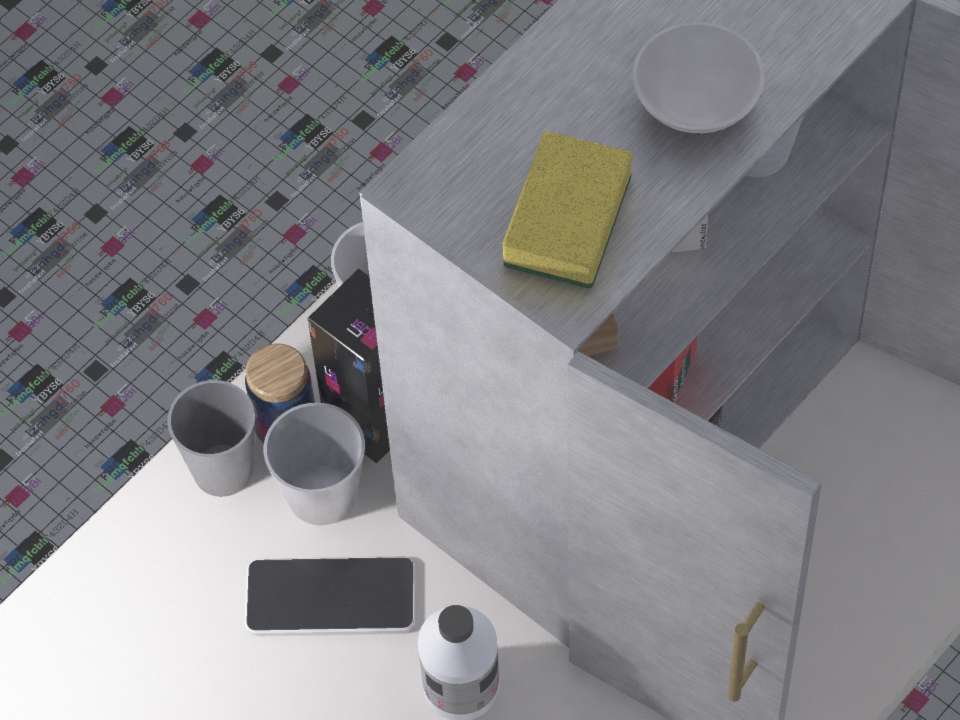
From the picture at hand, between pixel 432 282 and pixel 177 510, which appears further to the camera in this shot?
pixel 177 510

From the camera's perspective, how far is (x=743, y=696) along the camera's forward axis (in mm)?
2451

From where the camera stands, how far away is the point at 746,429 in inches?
107.45

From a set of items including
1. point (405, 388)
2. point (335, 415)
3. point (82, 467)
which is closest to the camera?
point (405, 388)

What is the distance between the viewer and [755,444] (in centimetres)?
272.1

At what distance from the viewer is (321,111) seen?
4030 mm

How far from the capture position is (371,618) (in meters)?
2.64

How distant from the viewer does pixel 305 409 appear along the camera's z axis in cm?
265.7

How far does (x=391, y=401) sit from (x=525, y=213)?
14.47 inches

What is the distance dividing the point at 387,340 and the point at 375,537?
33.9 cm

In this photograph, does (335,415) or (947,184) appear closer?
(947,184)

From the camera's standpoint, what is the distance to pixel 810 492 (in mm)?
2093

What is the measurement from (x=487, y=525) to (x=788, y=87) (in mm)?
511

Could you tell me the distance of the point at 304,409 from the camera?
265.7cm

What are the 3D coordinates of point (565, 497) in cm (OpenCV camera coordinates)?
(7.0, 11.2, 237.5)

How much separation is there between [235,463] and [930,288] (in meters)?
0.65

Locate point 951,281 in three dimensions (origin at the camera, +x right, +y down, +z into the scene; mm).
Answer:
(422, -70, 2611)
